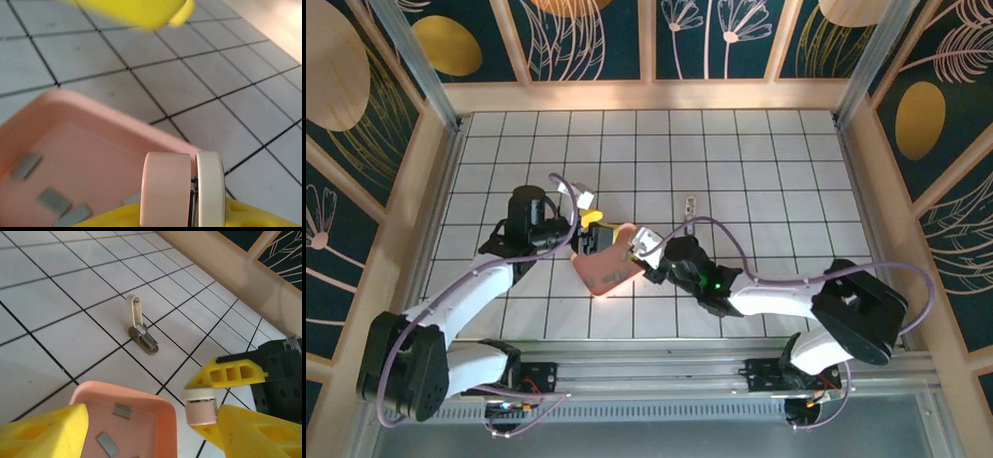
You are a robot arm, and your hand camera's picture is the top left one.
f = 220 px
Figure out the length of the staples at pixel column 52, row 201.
2.7 cm
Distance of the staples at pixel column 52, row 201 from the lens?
18.6 cm
